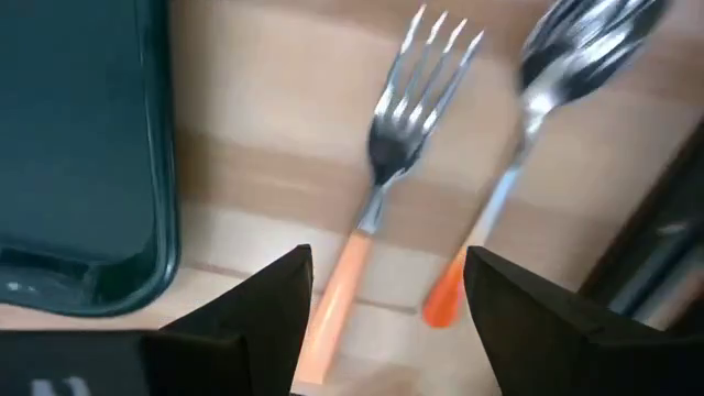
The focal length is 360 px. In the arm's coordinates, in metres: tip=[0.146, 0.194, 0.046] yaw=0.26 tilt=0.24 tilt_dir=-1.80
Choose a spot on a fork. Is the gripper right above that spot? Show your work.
Fork: pixel (380, 175)
Where the gripper would land: (395, 172)
Offset right in the picture ≈ -0.007 m
Offset up in the picture ≈ -0.002 m
Picture right, in the arm's axes = (cos(yaw), sin(yaw)) = (cos(0.26), sin(0.26)) = (0.966, 0.257)
Picture up, in the arm's axes = (-sin(yaw), cos(yaw)) = (-0.257, 0.966)
Move = offset right · picture right + offset up · picture up = -0.007 · (0.966, 0.257) + (-0.002) · (-0.257, 0.966) = (-0.006, -0.004) m
Target = tip + move = (0.146, 0.194) + (-0.006, -0.004) = (0.140, 0.190) m
Distance to move = √((-0.006)² + (-0.004)²) = 0.007 m
Lined up (within 0.02 m)? 0.007 < 0.02, so yes
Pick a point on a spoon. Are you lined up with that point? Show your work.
Spoon: pixel (528, 121)
Where the gripper would land: (395, 172)
Offset right in the picture ≈ 0.051 m
Offset up in the picture ≈ 0.025 m
Picture right, in the arm's axes = (cos(yaw), sin(yaw)) = (cos(0.26), sin(0.26)) = (0.966, 0.257)
Picture up, in the arm's axes = (-sin(yaw), cos(yaw)) = (-0.257, 0.966)
Move = offset right · picture right + offset up · picture up = 0.051 · (0.966, 0.257) + 0.025 · (-0.257, 0.966) = (0.043, 0.037) m
Target = tip + move = (0.146, 0.194) + (0.043, 0.037) = (0.189, 0.231) m
Distance to move = √(0.043² + 0.037²) = 0.057 m
Lined up (within 0.02 m)? 0.057 ≥ 0.02, so no
